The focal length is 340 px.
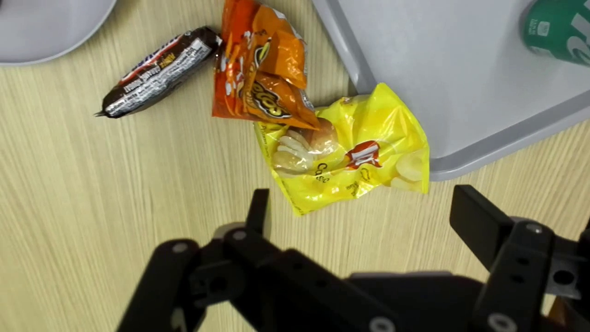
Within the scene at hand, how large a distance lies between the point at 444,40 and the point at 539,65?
95 millimetres

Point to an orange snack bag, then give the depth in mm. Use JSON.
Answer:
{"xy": [280, 60], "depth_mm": 265}

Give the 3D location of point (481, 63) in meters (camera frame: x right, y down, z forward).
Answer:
(0.172, -0.092, 0.315)

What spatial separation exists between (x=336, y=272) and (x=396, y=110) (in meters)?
0.237

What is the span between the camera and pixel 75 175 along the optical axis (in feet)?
1.207

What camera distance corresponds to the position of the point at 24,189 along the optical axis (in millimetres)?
375

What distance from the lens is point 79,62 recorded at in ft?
1.043

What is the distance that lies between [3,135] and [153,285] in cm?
37.8

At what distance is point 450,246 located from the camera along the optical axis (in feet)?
1.337

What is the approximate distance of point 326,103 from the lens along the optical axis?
335 mm

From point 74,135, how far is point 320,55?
0.265 metres

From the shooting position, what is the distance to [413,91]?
0.326 m

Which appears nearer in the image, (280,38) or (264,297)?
(264,297)

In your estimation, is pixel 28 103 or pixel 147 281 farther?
pixel 28 103

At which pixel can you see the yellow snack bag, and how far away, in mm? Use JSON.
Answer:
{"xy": [351, 175], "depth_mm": 325}

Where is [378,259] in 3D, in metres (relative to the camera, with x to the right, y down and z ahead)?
(0.099, 0.121, 0.417)

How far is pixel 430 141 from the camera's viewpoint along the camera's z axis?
0.348 meters

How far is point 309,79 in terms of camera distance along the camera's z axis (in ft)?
1.062

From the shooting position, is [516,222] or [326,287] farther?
[516,222]
